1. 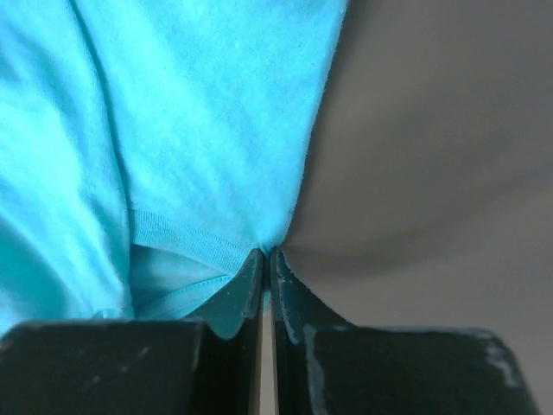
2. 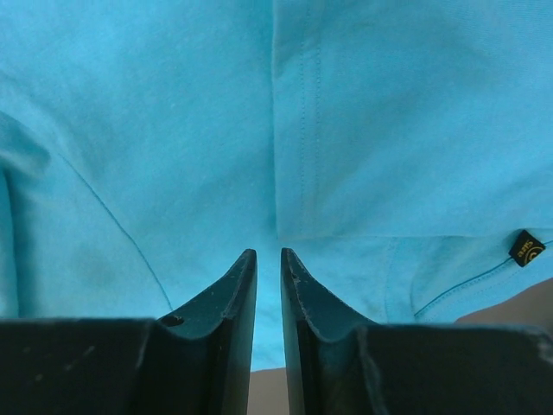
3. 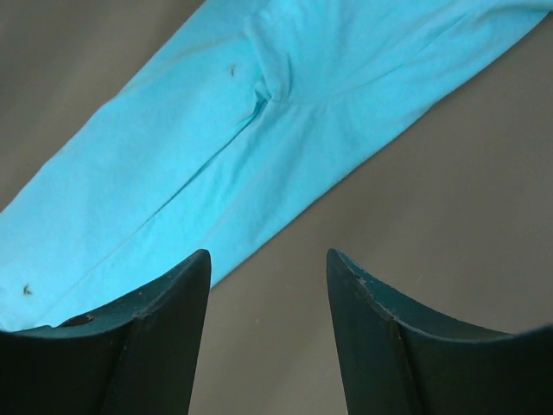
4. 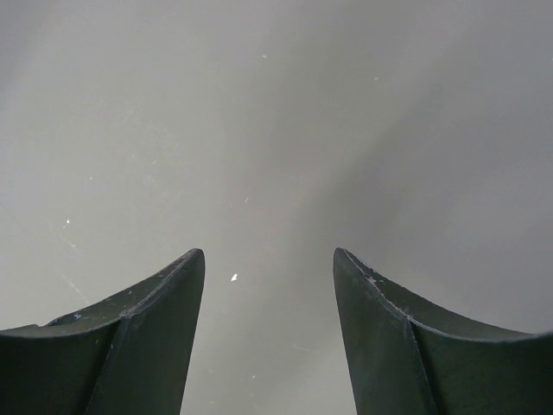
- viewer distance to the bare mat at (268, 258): 244 millimetres
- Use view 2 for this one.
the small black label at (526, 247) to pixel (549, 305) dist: 57 millimetres
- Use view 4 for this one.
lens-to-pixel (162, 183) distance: 259 millimetres
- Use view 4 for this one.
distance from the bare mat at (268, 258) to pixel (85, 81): 202 millimetres
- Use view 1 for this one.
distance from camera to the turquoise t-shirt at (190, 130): 127 millimetres
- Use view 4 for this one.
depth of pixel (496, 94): 195 millimetres
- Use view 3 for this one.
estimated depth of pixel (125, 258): 337 millimetres
